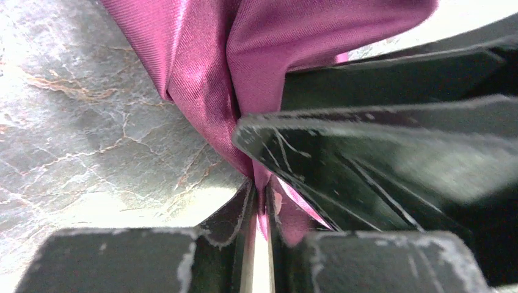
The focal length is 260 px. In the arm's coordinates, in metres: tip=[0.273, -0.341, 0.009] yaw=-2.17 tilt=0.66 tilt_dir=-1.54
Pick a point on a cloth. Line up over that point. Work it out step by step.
Cloth: pixel (218, 48)
Where the gripper would land: (256, 177)
Gap right in the image ≈ -0.021 m
Gap up in the image ≈ 0.074 m
Image right, in the arm's axes = (cos(yaw), sin(yaw)) = (cos(-2.17), sin(-2.17)) = (-0.564, -0.826)
Image up, in the arm's axes = (-sin(yaw), cos(yaw)) = (0.826, -0.564)
Move = gap right * image right + gap up * image up = -0.021 * (-0.564, -0.826) + 0.074 * (0.826, -0.564) = (0.073, -0.024) m
Target = tip + move = (0.273, -0.341) + (0.073, -0.024) = (0.346, -0.365) m
Length of the move = sqrt(0.073^2 + (-0.024)^2) = 0.077 m
Lined up to begin with (within 0.02 m)? 0.077 >= 0.02, so no
